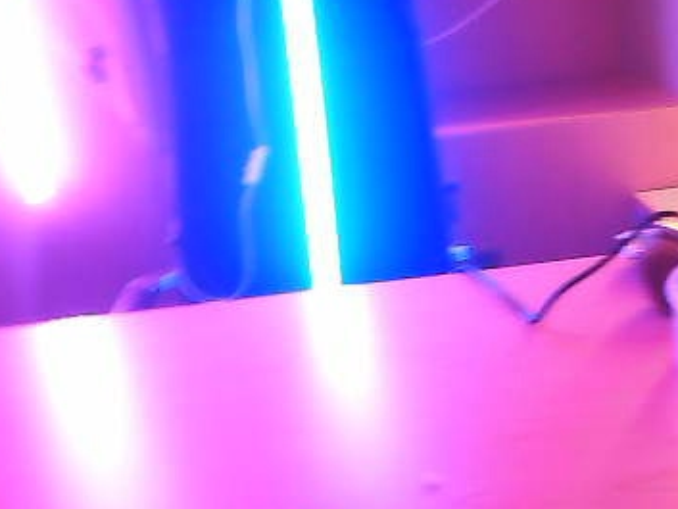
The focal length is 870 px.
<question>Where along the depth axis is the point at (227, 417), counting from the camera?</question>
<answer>0.779 metres</answer>
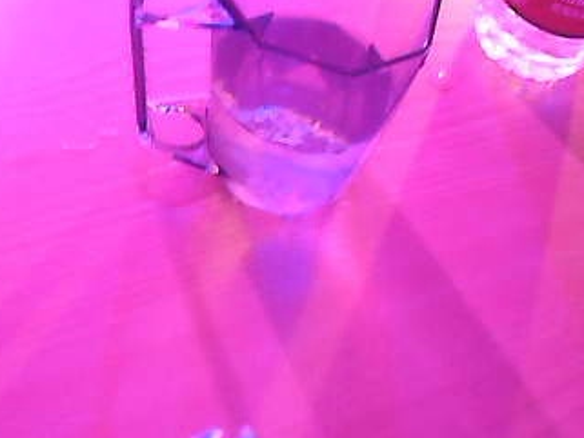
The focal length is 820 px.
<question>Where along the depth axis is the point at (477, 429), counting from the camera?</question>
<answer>0.319 metres</answer>
